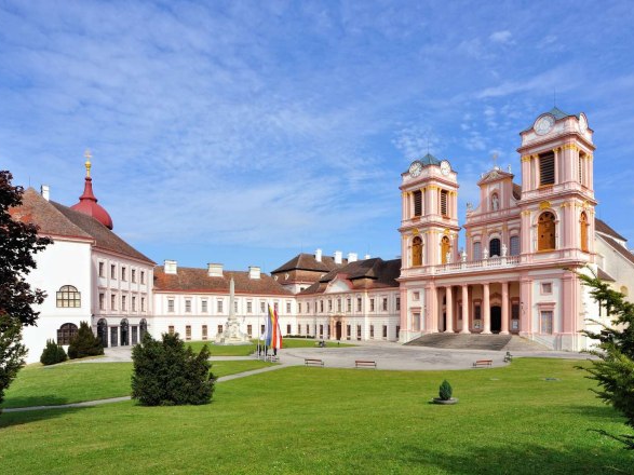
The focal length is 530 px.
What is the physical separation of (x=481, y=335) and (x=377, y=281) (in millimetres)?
21185

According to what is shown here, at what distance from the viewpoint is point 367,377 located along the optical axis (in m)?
28.3

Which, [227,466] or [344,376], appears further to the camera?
[344,376]

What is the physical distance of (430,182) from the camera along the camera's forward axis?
62345 millimetres

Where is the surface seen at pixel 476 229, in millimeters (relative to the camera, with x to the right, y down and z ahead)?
(18676, -940, 61927)

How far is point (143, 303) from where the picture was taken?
65.3 metres

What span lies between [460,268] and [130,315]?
37.5 metres

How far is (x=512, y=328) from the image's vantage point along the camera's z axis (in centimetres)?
5446

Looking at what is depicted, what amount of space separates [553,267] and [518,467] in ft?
145

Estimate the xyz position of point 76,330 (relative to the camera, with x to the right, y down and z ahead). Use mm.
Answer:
(-21188, 8232, 47424)

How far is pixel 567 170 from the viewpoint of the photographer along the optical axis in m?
48.7

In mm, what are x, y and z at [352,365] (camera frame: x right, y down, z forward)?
(2353, 8404, 34991)

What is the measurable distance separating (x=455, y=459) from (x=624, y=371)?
498 cm

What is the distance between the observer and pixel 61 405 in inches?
802

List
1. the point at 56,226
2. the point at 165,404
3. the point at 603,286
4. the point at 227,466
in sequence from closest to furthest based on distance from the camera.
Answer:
the point at 603,286 → the point at 227,466 → the point at 165,404 → the point at 56,226

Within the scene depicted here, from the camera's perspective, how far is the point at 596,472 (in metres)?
8.24

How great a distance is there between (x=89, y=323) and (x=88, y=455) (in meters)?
40.8

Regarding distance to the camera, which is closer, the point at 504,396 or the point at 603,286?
the point at 603,286

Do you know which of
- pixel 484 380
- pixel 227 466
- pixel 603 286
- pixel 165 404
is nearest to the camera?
pixel 603 286

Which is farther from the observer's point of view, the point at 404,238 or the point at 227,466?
the point at 404,238

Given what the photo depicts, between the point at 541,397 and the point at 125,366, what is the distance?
2513 centimetres

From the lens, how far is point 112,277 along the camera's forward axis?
5596 centimetres

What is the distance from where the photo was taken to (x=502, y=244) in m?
58.2
